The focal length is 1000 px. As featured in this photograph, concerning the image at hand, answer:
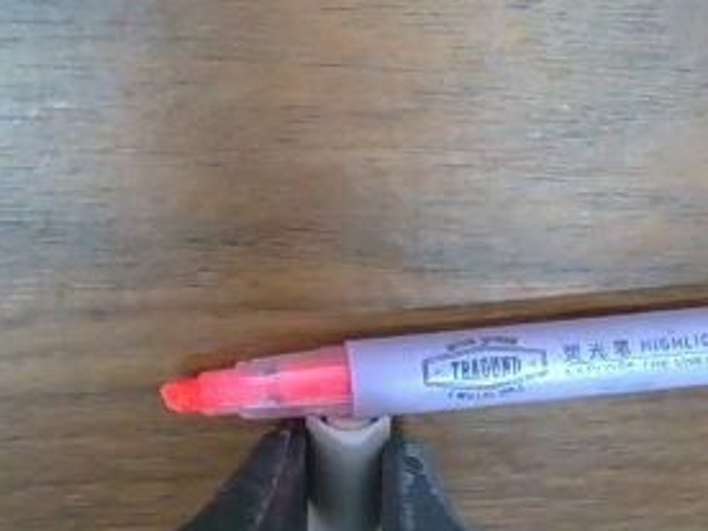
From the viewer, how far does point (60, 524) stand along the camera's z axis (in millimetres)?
152

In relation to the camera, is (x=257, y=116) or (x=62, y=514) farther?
(x=62, y=514)

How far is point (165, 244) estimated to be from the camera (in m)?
0.135

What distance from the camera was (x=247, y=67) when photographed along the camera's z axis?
12.7 centimetres

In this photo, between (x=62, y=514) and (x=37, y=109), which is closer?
(x=37, y=109)

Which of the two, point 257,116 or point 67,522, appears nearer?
point 257,116

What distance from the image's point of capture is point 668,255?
14.3 centimetres

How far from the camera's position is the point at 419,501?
0.113m

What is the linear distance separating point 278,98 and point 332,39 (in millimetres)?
10

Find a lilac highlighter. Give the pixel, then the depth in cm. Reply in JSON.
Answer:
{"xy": [588, 362], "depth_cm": 13.8}

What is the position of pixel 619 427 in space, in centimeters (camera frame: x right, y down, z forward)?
(4.1, 2.5, 15.4)

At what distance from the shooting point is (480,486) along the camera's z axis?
156mm

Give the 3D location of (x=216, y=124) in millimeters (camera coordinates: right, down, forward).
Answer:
(-17, -18, 129)

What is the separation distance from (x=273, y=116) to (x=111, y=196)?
0.077 feet

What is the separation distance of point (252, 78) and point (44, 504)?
0.071 m

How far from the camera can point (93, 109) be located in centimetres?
12.7

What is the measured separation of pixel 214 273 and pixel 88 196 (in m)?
0.019

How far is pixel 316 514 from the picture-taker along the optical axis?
0.481ft
